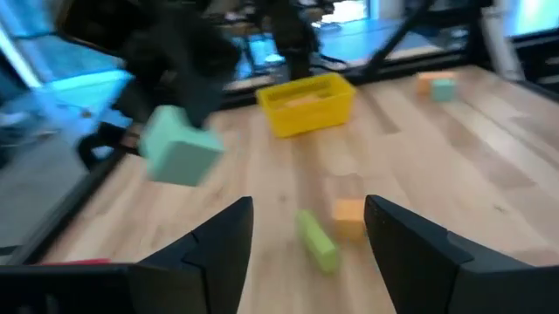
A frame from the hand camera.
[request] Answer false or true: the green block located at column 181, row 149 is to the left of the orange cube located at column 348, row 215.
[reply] true
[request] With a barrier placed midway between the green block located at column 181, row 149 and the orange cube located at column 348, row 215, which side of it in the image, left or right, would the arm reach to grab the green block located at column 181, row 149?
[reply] left
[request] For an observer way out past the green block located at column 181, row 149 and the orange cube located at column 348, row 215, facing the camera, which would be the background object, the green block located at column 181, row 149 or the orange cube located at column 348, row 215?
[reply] the green block
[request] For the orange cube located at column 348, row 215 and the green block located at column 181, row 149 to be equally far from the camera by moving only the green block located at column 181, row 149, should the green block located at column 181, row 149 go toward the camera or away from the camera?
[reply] away from the camera
